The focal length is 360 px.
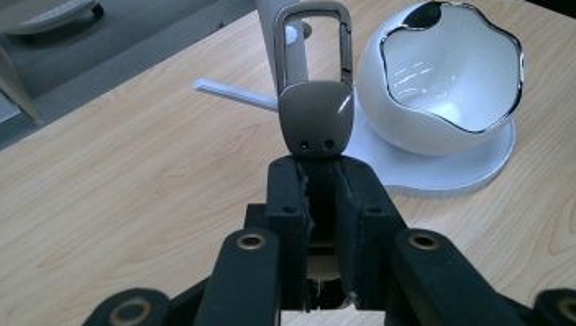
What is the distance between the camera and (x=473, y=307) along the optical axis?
0.180ft

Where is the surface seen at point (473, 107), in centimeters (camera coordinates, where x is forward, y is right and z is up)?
(33.7, 17.4, 5.2)

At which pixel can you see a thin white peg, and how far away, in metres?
(232, 94), 0.203 metres

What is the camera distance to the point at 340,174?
0.354 ft

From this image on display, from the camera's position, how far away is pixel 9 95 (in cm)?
122.9

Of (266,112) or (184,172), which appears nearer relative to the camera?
(184,172)

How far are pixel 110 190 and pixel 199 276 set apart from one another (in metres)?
0.14

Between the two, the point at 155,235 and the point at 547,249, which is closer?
the point at 547,249

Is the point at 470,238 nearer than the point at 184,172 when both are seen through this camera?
Yes

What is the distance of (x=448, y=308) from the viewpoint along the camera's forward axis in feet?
0.18

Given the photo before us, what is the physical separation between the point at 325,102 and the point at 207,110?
322 mm

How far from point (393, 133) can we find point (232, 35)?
30.0 cm

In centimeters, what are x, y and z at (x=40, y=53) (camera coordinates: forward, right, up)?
(159.7, -113.4, 50.3)

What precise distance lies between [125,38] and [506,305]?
1.81 meters

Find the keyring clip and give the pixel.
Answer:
(314, 92)

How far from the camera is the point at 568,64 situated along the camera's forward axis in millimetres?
396

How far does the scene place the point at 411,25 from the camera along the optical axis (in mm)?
282

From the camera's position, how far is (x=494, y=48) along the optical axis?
1.022 feet

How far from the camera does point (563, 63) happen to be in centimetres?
39.9

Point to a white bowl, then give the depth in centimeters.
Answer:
[448,84], 35.1 centimeters
